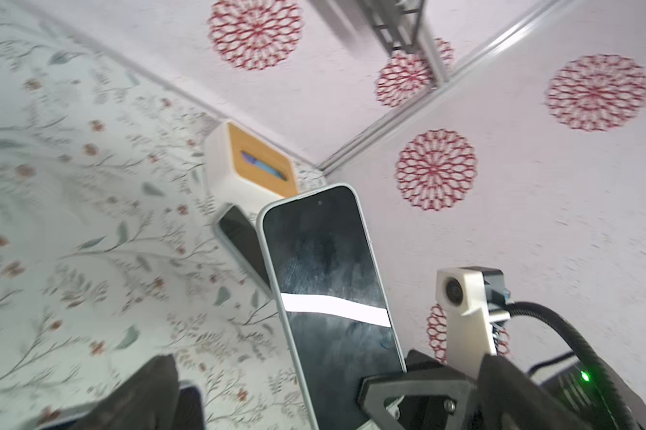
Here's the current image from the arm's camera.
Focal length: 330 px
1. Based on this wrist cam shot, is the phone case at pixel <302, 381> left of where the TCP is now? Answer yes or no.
Yes
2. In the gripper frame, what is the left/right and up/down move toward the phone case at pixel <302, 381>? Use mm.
left 18, then down 91
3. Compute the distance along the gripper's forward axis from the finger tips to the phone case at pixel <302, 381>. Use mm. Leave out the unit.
59
